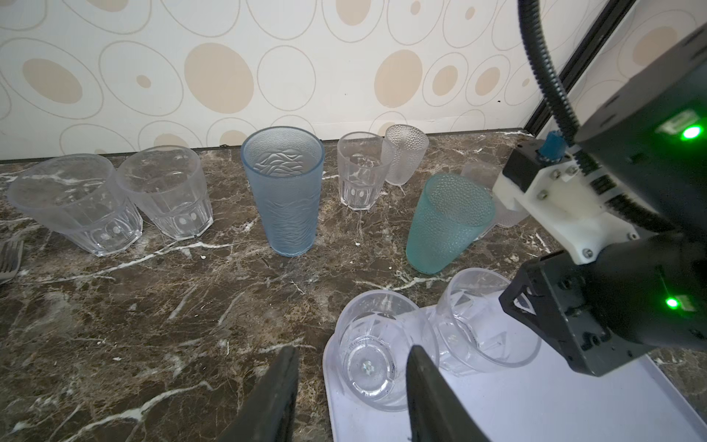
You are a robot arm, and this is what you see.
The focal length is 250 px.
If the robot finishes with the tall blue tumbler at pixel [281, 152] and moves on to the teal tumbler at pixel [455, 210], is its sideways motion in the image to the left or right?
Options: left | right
right
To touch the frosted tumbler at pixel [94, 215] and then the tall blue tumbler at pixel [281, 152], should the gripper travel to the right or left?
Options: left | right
right
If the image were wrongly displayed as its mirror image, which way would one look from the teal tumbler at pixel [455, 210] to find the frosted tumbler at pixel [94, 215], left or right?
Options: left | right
right
